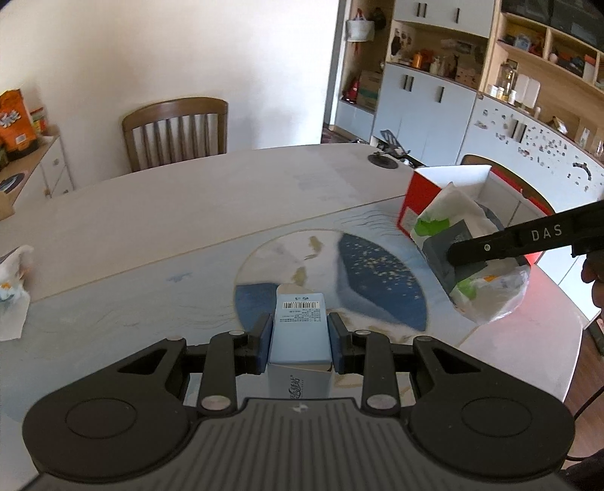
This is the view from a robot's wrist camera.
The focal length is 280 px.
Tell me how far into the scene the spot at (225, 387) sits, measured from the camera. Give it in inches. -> Depth: 2.6 in.
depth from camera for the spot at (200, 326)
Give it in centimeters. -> Its depth is about 29.0 cm.
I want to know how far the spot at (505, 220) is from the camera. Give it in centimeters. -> 50.2 cm, roughly.
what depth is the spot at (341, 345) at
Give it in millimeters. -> 104 mm.
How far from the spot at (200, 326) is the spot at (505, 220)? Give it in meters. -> They're about 0.621 m apart.
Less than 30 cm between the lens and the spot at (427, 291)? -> no
